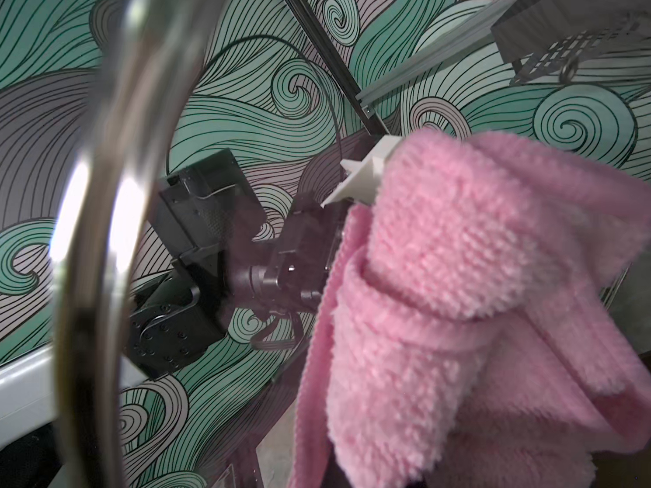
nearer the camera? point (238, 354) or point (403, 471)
It's point (403, 471).
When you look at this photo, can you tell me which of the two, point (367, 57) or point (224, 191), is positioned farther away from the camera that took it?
Point (367, 57), it's more distant.
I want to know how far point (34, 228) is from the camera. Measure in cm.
About 61 cm from the camera.
